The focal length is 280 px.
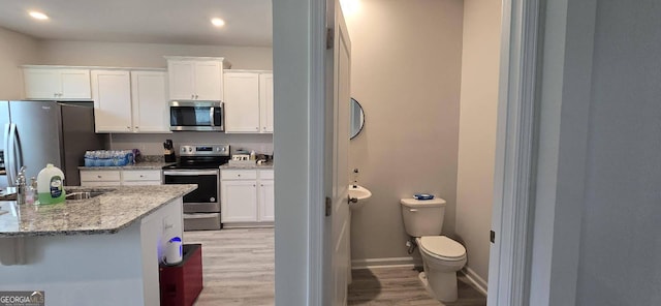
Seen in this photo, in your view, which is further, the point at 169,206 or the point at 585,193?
the point at 169,206

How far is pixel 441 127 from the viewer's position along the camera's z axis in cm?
269

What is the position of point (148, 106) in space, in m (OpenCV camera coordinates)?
(-2.55, -0.64, 3.93)

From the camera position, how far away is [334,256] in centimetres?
136

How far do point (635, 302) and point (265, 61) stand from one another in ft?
14.3

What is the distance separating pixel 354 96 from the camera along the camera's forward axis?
2.61 meters

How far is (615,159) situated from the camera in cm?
103

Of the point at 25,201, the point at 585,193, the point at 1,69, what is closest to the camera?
the point at 585,193

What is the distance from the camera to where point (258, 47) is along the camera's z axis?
429cm

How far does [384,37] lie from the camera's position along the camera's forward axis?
8.50 feet

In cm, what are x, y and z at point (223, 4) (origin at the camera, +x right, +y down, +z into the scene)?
(-109, -152, 288)

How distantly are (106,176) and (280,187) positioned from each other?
3603mm

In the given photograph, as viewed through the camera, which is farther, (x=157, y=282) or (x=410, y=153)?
(x=410, y=153)

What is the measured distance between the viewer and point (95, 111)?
12.6 feet

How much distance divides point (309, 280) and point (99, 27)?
4.18 meters

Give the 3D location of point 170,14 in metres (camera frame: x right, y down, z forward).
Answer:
(-1.77, -1.53, 3.12)

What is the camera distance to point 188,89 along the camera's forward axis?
3861 millimetres

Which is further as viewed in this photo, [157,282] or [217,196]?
[217,196]

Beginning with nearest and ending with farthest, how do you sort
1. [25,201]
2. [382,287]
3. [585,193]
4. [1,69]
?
[585,193] < [25,201] < [382,287] < [1,69]

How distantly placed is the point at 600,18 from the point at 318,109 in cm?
110

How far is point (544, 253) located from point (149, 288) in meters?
1.98

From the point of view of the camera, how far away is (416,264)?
108 inches

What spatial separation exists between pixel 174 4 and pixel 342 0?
1.75 m
